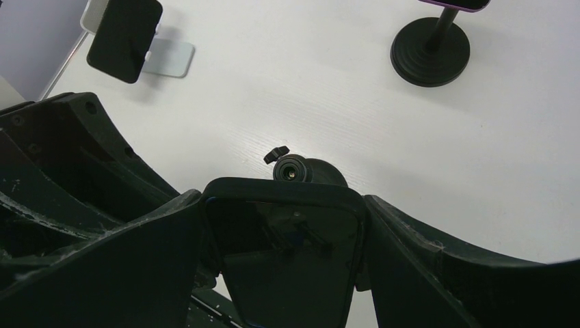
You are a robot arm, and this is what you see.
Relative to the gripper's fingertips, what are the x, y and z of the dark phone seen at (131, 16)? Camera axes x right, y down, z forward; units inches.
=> (-9.3, -9.5, 11.7)
